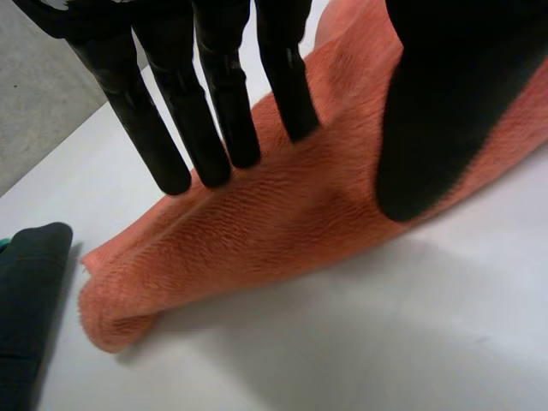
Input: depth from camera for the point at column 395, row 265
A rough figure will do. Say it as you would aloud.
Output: Fourteen centimetres.
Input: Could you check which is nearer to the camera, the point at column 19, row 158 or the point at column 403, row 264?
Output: The point at column 403, row 264.
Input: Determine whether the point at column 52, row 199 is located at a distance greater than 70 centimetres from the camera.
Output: No.
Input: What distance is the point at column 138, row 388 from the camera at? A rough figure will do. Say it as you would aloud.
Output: Fifteen centimetres.
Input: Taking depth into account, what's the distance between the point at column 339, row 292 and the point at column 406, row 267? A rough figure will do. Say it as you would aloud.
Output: Three centimetres.
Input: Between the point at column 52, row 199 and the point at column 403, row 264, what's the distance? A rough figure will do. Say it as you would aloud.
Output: Thirty-six centimetres.
